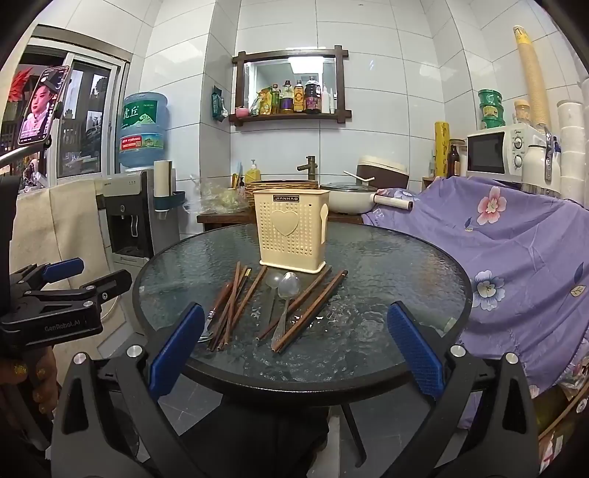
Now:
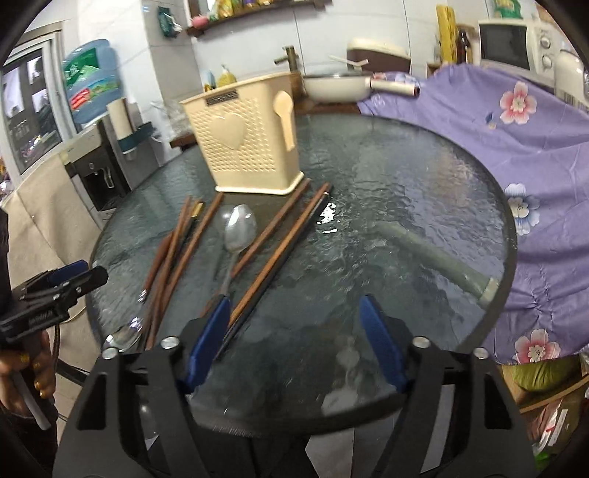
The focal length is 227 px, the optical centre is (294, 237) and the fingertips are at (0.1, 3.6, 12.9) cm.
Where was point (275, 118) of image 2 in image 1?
[319, 220]
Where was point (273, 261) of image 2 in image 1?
[313, 306]
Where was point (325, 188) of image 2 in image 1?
[343, 272]
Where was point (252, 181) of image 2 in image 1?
[291, 261]
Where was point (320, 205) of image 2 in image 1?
[340, 280]
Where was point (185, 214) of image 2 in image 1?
[239, 273]
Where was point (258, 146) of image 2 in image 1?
[303, 237]
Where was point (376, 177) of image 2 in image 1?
[374, 271]
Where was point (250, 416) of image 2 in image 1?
[306, 384]
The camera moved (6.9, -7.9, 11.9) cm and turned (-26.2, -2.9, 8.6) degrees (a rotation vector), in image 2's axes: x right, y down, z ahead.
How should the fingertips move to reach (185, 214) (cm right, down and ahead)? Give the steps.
Same point in image 1: (239, 273)
Lens distortion: too large to triangulate
Depth by eye ≈ 29.7 cm
Right of the camera ≈ -15.6 cm
Down from the camera ≈ -3.2 cm
Offset = (right, down, depth) - fingertips = (-15.6, -3.2, 29.7) - (0.1, 3.6, 12.9) = (-15.7, -6.8, 16.8) cm
Would the fingertips close on that exact spot? no
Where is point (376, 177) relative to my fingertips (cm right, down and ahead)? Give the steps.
Same point in image 1: (374, 271)
Lens distortion: too large to triangulate
Depth by eye ≈ 30.9 cm
Right of the camera ≈ 12.0 cm
Down from the camera ≈ -8.8 cm
Offset = (right, down, depth) - fingertips = (12.0, -8.8, 30.9) - (0.1, 3.6, 12.9) = (11.9, -12.4, 18.0) cm
Would the fingertips close on that exact spot? no
